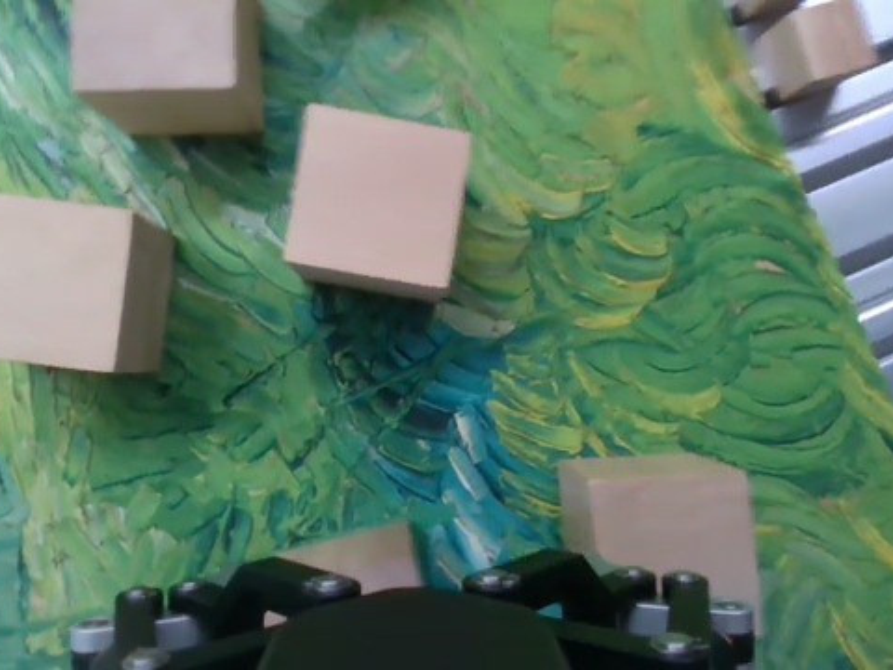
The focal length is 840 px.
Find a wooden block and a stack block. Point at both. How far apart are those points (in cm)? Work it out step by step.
Wooden block: at (162, 53), depth ≈ 30.2 cm
Stack block: at (653, 509), depth ≈ 29.9 cm
Offset in the image plane ≈ 23.9 cm
Depth offset = 30.2 − 29.9 = 0.3 cm
Distance = √(offset in the image plane² + depth offset²) = √(23.9² + 0.3²) = 23.9 cm
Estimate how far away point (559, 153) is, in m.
0.366
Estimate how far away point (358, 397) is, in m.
0.355
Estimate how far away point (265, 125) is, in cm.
36.1
